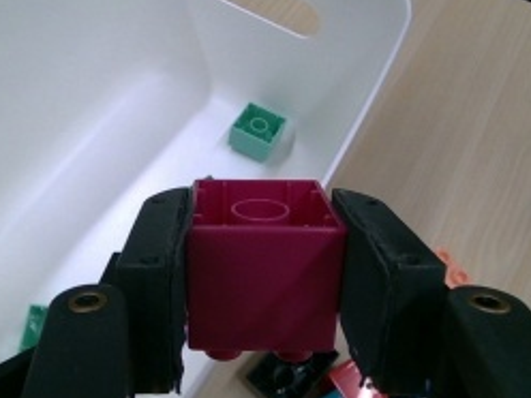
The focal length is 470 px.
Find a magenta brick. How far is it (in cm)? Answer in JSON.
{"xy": [260, 270], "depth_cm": 8.5}
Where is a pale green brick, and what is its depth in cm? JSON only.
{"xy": [260, 133], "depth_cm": 33.3}
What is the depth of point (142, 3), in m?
0.318
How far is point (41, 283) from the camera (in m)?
0.291
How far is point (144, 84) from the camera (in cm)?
36.6
